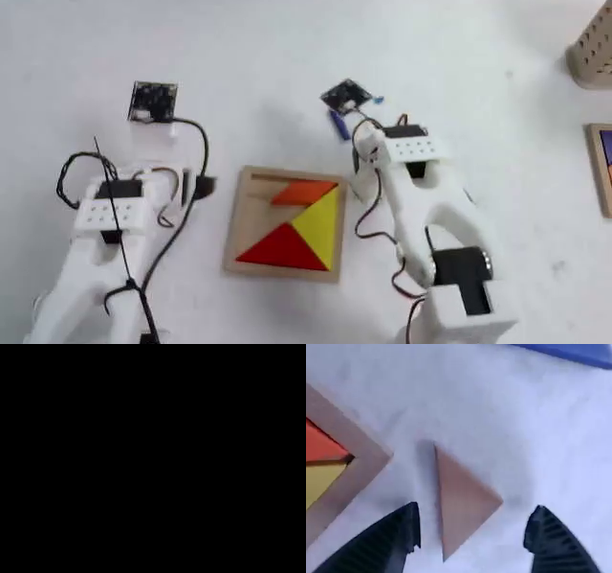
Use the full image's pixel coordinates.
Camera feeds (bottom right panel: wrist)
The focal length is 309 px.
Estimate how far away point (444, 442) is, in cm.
11.6
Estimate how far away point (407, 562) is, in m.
0.132
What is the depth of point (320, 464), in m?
0.109
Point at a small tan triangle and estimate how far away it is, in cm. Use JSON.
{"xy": [464, 499], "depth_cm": 12.3}
